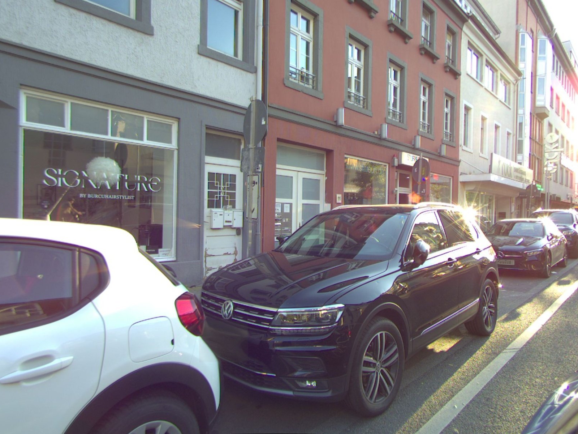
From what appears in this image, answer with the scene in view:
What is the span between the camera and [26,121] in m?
4.86

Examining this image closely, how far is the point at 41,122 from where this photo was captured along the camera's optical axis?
503 centimetres

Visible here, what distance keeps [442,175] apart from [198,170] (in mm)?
13711

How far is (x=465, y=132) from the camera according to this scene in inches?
695

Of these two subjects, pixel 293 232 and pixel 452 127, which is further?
pixel 452 127

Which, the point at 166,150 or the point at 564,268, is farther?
the point at 564,268

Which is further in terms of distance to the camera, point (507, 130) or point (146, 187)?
point (507, 130)

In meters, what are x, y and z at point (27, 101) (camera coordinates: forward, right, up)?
(4.96, -3.71, 1.58)

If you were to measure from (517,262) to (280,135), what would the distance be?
6.66 m

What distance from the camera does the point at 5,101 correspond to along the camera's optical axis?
4639 mm

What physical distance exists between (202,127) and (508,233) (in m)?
8.62

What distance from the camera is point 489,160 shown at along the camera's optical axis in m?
19.3

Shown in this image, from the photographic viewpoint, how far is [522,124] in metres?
25.1

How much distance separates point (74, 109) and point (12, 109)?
2.66 feet

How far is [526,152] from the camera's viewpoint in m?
23.4

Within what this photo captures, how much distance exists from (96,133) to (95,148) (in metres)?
4.67

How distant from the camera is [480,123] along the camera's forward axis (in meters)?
18.2

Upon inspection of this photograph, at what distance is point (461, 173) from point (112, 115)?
1506 cm

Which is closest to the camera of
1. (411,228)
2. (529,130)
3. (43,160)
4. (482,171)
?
(411,228)

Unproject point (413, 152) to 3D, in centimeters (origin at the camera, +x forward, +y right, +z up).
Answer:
(1271, 434, 219)

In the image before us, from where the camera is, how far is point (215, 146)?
29.2 ft

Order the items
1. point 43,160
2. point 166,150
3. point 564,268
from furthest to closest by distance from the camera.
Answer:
point 564,268
point 43,160
point 166,150

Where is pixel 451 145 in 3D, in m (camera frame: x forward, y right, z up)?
(15.61, 6.97, 2.95)
